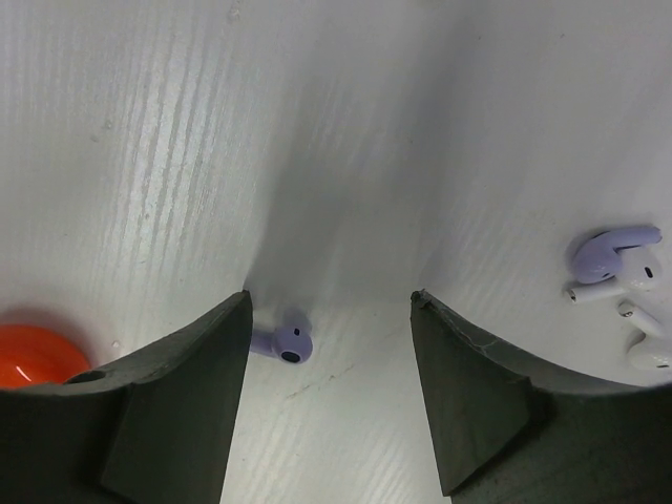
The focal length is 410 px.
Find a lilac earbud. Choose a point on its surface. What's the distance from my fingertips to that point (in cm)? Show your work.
Where the fingertips would meet: pixel (330, 299), depth ≈ 14.9 cm
Lilac earbud: pixel (595, 263), depth ≈ 14.6 cm
Forward = object depth − fingertip depth = 14.6 − 14.9 = -0.3 cm
Right of the fingertips ≈ 9.5 cm
Down from the fingertips ≈ -1.3 cm
Total distance = √(forward² + right² + down²) = √((-0.3)² + 9.5² + (-1.3)²) = 9.6 cm
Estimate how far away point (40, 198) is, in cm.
13.4
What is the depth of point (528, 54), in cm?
12.6
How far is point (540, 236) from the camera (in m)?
0.148
